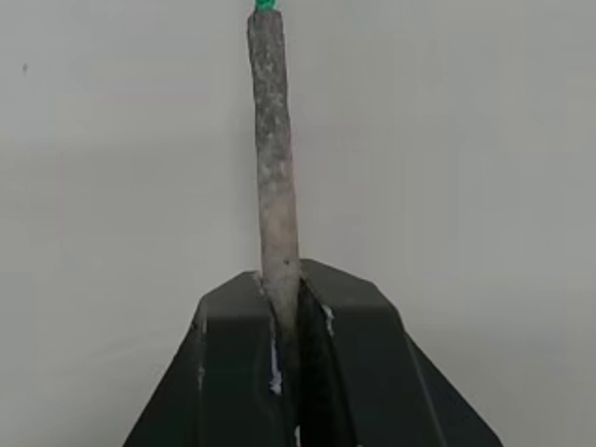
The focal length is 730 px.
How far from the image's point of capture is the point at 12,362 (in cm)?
10.7

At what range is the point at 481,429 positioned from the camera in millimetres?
70

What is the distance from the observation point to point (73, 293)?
0.364ft

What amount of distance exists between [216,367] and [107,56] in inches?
2.73

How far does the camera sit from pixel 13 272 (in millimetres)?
112

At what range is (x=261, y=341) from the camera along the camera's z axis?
0.240ft

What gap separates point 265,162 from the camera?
0.105 metres

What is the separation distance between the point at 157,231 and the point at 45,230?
1.8 cm

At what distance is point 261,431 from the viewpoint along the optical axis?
6.4 cm

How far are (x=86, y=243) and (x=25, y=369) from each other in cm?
2.2

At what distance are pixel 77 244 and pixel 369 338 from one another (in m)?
0.058

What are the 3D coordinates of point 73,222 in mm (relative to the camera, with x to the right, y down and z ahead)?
(-36, 0, 114)

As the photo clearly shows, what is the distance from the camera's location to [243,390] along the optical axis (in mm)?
67

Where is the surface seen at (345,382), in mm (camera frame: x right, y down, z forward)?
(4, 15, 69)

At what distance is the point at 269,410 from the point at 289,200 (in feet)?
0.136

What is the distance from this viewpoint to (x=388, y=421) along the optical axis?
0.214 feet

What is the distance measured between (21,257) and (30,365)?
0.017m

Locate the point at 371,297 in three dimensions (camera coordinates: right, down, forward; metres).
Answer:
(0.008, 0.008, 0.080)
